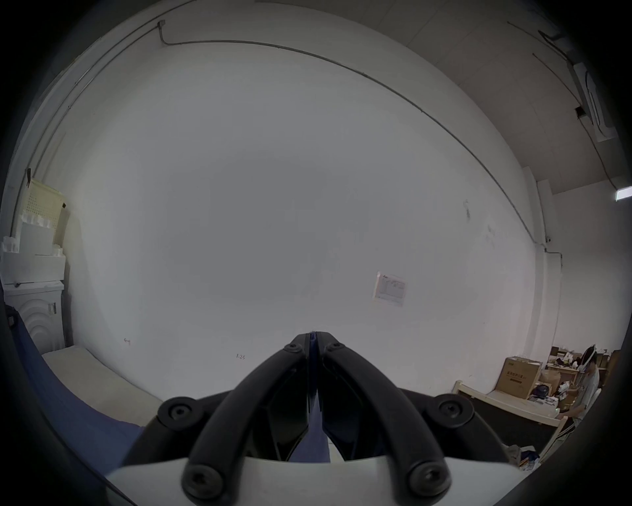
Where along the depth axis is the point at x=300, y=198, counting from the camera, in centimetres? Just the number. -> 88.2
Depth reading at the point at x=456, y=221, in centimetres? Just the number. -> 120.1
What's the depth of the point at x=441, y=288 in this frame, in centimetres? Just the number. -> 109.2
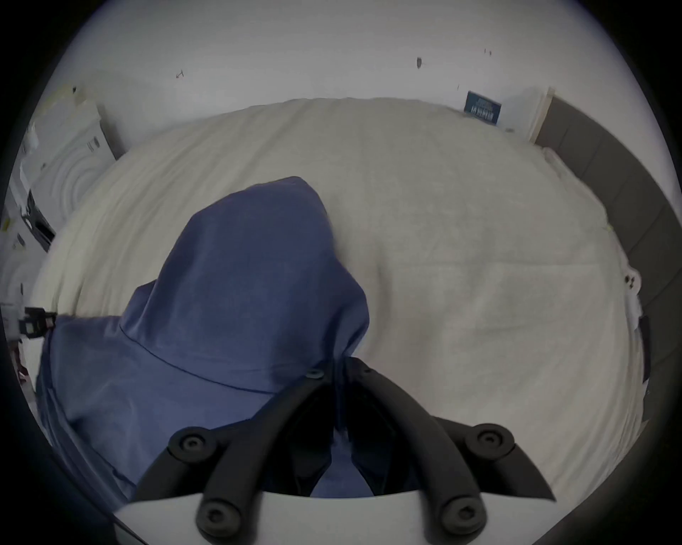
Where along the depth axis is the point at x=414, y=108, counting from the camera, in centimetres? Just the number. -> 44.1
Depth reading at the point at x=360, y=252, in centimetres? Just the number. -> 15.1
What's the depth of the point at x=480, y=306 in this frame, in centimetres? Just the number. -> 12.8
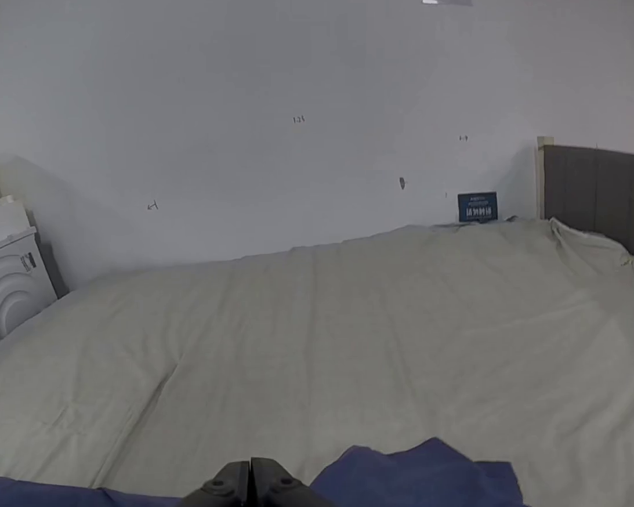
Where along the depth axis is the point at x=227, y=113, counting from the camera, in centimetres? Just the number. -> 115.6
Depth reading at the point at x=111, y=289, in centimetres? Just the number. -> 103.8
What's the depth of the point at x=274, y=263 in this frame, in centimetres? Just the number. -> 103.3
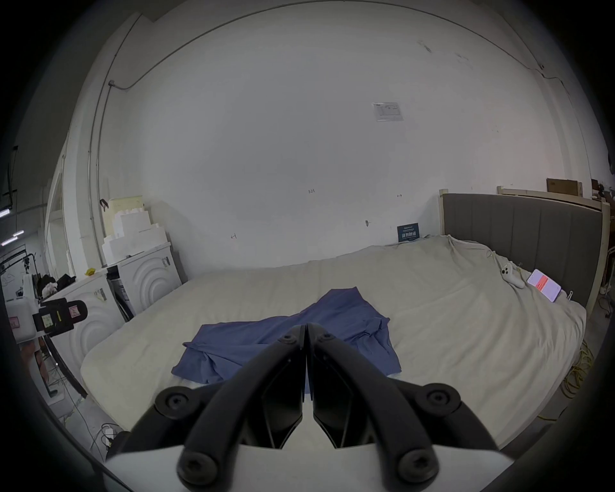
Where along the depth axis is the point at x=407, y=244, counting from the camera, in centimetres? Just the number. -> 107.2
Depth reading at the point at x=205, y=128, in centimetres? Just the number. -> 111.4
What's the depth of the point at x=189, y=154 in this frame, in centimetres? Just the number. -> 117.7
